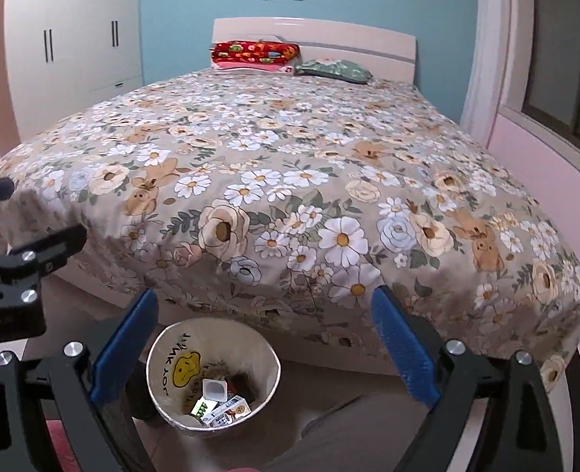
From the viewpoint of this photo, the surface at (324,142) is 68 centimeters away.
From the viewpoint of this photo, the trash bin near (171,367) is 53 centimeters away.
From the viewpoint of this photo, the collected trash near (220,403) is 59 centimeters away.
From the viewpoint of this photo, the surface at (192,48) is 209 centimeters away.
